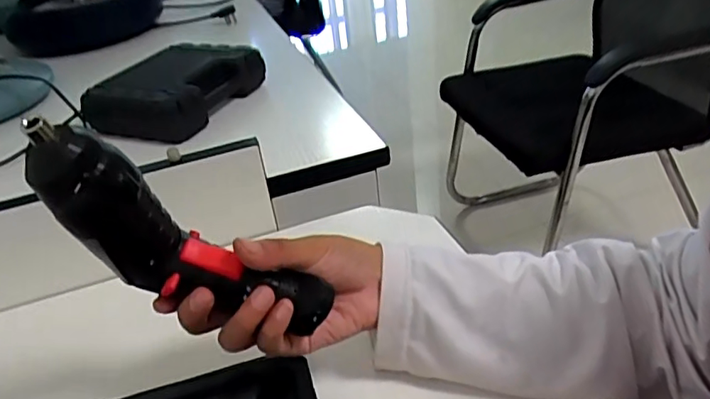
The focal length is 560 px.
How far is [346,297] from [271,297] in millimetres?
59

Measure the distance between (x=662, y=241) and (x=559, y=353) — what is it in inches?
4.31

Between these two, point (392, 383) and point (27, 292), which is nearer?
point (392, 383)

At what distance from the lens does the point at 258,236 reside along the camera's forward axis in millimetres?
537

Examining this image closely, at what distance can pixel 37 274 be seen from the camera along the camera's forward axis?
18.79 inches

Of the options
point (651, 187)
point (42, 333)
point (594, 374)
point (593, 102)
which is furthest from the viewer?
point (651, 187)

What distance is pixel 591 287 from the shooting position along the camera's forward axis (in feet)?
1.19

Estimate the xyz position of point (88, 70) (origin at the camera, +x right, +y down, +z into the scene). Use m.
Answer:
(-0.517, -0.250, 1.094)

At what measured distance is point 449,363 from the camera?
1.182ft

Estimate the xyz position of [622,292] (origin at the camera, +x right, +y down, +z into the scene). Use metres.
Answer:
(0.172, 0.060, 0.363)

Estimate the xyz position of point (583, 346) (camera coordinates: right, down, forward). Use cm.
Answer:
(14.3, 9.1, 35.1)

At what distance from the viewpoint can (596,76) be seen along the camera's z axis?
41.00 inches

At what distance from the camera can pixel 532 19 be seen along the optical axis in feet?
4.80

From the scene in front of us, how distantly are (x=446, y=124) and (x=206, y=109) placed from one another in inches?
63.63

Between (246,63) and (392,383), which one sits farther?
(246,63)

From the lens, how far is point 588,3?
1521mm

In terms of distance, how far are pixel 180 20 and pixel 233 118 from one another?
44.5cm

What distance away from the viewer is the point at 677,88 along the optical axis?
3.768 ft

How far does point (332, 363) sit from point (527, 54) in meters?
1.36

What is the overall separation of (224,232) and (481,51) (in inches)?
43.43

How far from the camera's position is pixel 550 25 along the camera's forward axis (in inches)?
59.04

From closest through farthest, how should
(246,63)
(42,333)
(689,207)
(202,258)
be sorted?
1. (202,258)
2. (42,333)
3. (246,63)
4. (689,207)

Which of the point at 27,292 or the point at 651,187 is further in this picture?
the point at 651,187
